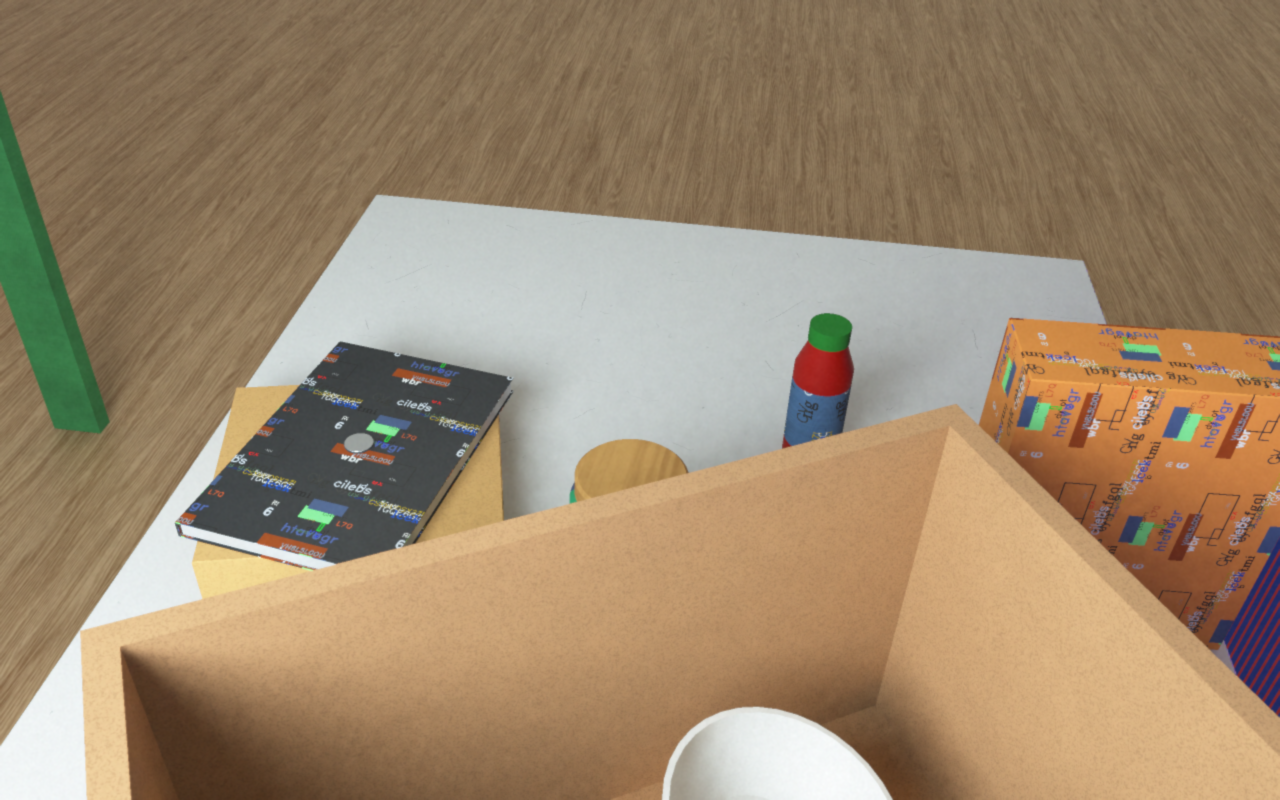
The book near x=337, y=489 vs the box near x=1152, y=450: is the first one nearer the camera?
No
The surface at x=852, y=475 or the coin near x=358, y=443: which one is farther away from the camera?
The coin near x=358, y=443
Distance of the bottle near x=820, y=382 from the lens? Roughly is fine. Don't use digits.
Seventy-nine centimetres
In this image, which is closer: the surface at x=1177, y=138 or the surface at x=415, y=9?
The surface at x=1177, y=138
